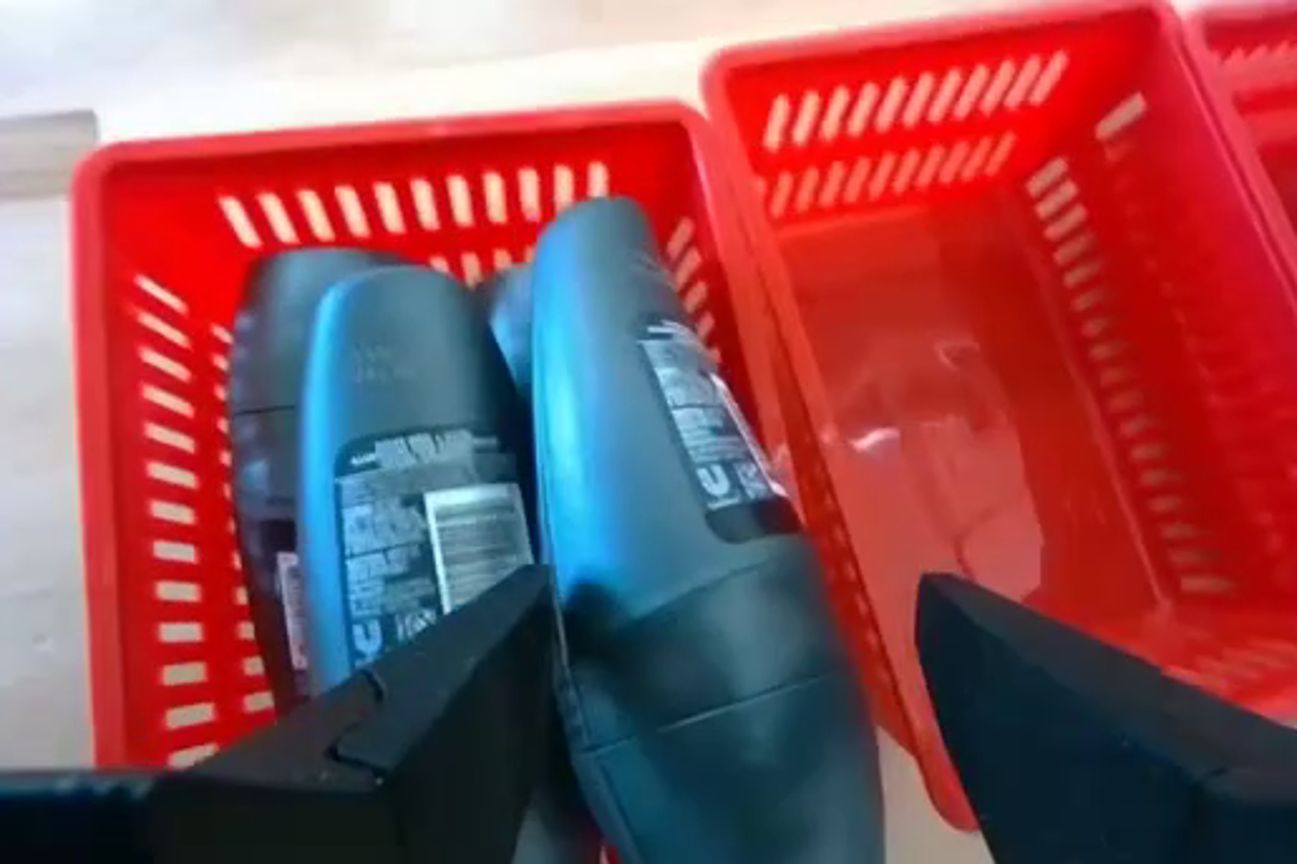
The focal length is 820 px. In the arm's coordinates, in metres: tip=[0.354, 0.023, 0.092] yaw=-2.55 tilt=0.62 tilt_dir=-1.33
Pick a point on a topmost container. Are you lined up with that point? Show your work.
Topmost container: at (683, 580)
Going straight down, the gripper lands at: (723, 606)
Error right in the image ≈ -0.006 m
Error up in the image ≈ 0.004 m
Image right, in the arm's axes = (cos(yaw), sin(yaw)) = (cos(-2.55), sin(-2.55)) = (-0.830, -0.558)
Image up, in the arm's axes = (-sin(yaw), cos(yaw)) = (0.558, -0.830)
Move = error right × image right + error up × image up = -0.006 × (-0.830, -0.558) + 0.004 × (0.558, -0.830) = (0.007, 0.000) m
New position = tip + move = (0.354, 0.023) + (0.007, 0.000) = (0.361, 0.023) m
Distance to move = √(0.007² + 0.000²) = 0.007 m
Lined up (within 0.02 m)? 0.007 < 0.02, so yes
